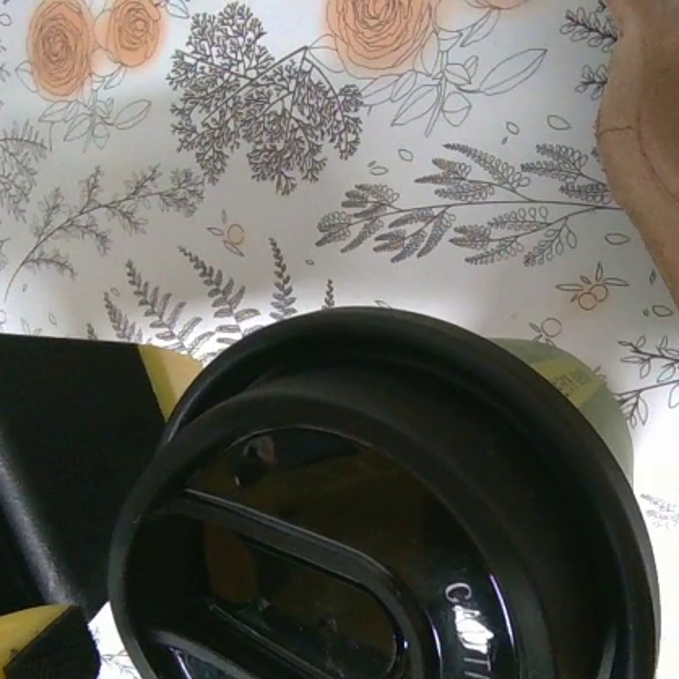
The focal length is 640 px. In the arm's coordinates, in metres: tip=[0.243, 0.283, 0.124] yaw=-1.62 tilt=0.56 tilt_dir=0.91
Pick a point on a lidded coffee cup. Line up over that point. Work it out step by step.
Lidded coffee cup: pixel (379, 569)
Spot straight below the gripper: (405, 631)
Gap right in the picture ≈ 0.000 m
Gap up in the picture ≈ 0.013 m
Picture right, in the arm's axes = (cos(yaw), sin(yaw)) = (cos(-1.62), sin(-1.62)) = (-0.049, -0.999)
Picture up, in the arm's axes = (-sin(yaw), cos(yaw)) = (0.999, -0.049)
Move = gap right × picture right + gap up × picture up = 0.000 × (-0.049, -0.999) + 0.013 × (0.999, -0.049) = (0.013, -0.001) m
Goal = tip + move = (0.243, 0.283) + (0.013, -0.001) = (0.256, 0.282) m
Distance to move = √(0.013² + (-0.001)²) = 0.013 m
Already lined up (within 0.02 m)? 0.013 < 0.02, so yes
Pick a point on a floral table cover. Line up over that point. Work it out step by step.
Floral table cover: pixel (363, 163)
Spot straight below the gripper: (405, 631)
Gap right in the picture ≈ -0.068 m
Gap up in the picture ≈ 0.094 m
Picture right, in the arm's axes = (cos(yaw), sin(yaw)) = (cos(-1.62), sin(-1.62)) = (-0.049, -0.999)
Picture up, in the arm's axes = (-sin(yaw), cos(yaw)) = (0.999, -0.049)
Move = gap right × picture right + gap up × picture up = -0.068 × (-0.049, -0.999) + 0.094 × (0.999, -0.049) = (0.097, 0.063) m
Goal = tip + move = (0.243, 0.283) + (0.097, 0.063) = (0.340, 0.346) m
Distance to move = √(0.097² + 0.063²) = 0.116 m
Already lined up (within 0.02 m)? 0.116 ≥ 0.02, so no
